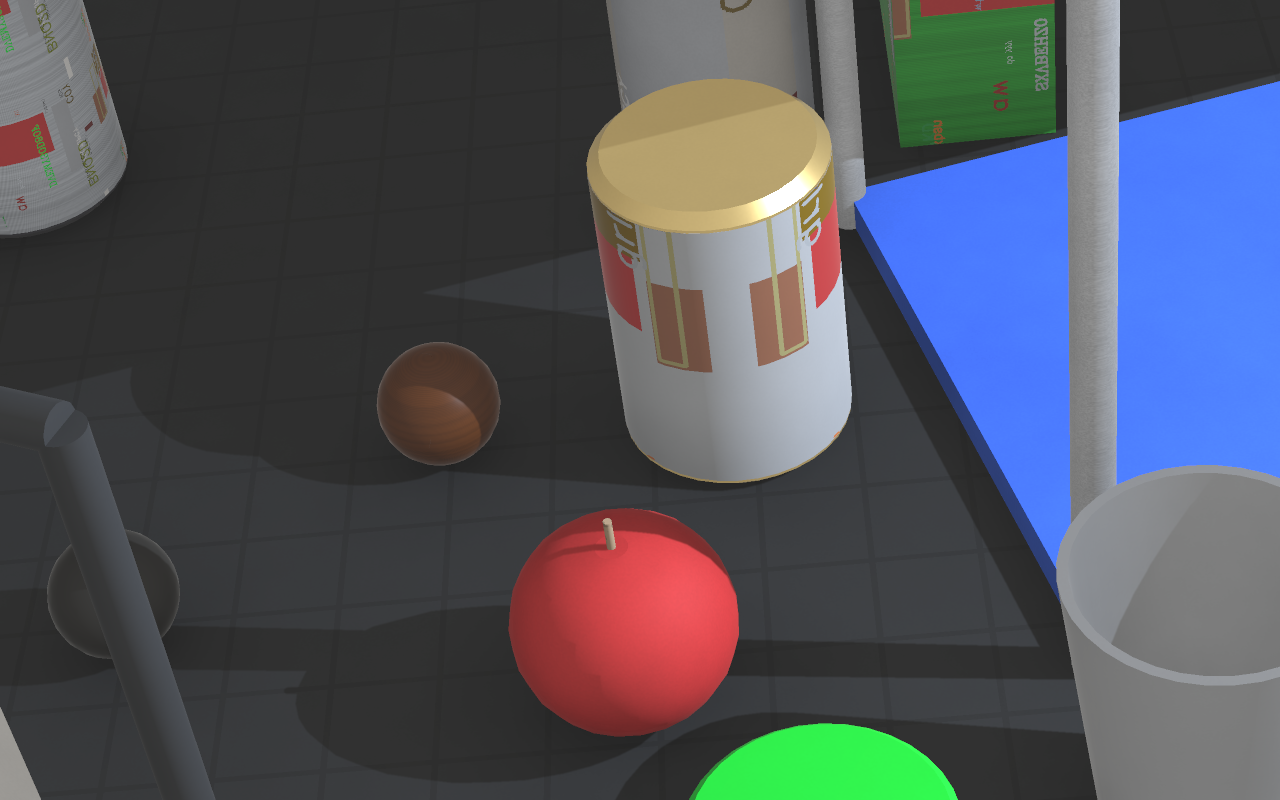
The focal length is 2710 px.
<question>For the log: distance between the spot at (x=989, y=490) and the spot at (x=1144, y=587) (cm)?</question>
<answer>12.7 centimetres</answer>
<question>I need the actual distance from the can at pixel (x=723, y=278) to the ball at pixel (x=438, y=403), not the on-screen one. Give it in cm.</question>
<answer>11.1 centimetres</answer>
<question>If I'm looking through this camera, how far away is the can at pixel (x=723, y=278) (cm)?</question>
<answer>79.9 centimetres</answer>
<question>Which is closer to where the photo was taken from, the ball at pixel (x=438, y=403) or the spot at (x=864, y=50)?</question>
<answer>the ball at pixel (x=438, y=403)</answer>
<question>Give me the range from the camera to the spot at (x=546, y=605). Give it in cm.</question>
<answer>75.5 centimetres</answer>
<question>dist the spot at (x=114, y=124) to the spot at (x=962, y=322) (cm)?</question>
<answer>33.3 centimetres</answer>
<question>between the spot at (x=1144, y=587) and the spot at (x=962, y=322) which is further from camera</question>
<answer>the spot at (x=962, y=322)</answer>
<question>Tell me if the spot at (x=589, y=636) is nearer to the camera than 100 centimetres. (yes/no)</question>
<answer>yes</answer>
